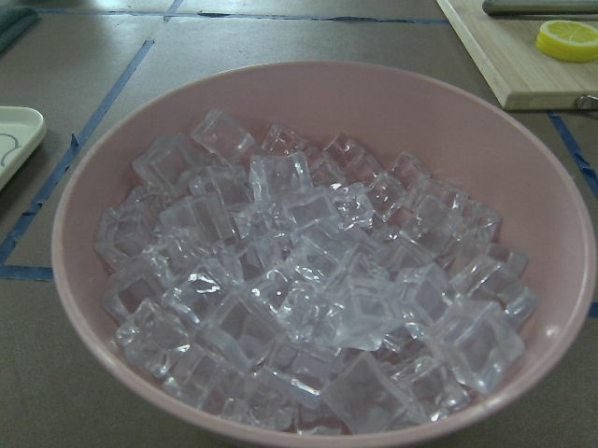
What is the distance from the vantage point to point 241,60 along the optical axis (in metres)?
0.452

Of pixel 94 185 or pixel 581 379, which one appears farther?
pixel 581 379

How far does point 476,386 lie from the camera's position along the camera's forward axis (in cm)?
14.2

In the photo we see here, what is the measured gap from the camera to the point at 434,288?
17.4 cm

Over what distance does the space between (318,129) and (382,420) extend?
0.166 metres

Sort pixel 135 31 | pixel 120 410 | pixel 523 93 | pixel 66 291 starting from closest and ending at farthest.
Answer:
1. pixel 66 291
2. pixel 120 410
3. pixel 523 93
4. pixel 135 31

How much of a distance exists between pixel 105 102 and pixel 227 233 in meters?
0.269

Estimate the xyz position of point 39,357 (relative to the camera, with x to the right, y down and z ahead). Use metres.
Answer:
(-0.134, 0.068, 0.224)

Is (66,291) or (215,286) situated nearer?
(66,291)

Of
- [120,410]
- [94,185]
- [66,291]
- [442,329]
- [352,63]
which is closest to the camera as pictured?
[66,291]

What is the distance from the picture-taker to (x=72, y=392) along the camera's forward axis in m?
0.212

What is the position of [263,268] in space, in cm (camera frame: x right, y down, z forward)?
(-1.6, 1.9, 19.4)

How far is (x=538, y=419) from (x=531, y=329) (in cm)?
7.5

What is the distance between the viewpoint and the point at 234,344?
0.166 meters

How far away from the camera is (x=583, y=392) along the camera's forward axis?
21.1cm

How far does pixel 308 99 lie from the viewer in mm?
251

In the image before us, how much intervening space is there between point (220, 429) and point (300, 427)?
0.057 m

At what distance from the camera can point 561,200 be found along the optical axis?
0.582ft

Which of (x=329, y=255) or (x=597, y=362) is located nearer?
(x=329, y=255)

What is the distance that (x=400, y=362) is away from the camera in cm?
16.3

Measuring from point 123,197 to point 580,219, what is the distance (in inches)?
7.46

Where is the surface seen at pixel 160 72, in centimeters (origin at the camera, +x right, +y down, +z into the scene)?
(-13.9, -15.5, 43.5)

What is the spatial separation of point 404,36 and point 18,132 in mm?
397
